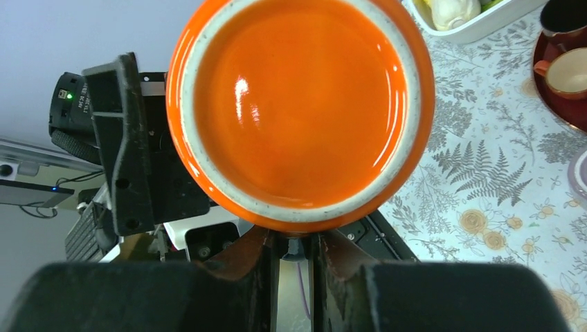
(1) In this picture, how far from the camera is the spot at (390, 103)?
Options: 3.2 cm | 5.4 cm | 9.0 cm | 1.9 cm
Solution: 9.0 cm
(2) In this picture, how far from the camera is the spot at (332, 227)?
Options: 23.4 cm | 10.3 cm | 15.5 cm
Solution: 10.3 cm
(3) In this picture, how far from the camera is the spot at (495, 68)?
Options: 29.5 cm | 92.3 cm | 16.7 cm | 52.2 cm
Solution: 52.2 cm
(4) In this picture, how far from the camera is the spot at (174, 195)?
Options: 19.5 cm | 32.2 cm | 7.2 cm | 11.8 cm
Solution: 19.5 cm
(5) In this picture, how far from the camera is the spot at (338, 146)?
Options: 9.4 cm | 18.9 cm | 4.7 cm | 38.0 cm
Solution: 9.4 cm
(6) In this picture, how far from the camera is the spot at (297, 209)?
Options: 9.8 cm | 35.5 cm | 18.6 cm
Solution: 9.8 cm
